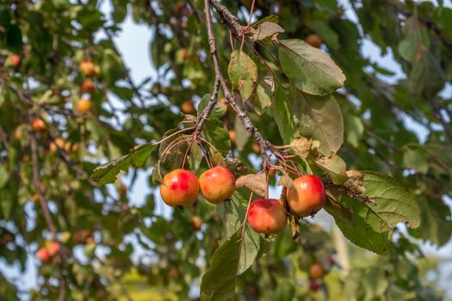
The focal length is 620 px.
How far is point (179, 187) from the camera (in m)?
0.917
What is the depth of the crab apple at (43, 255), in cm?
307.2
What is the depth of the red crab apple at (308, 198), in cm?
85.1
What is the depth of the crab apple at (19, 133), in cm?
233.4
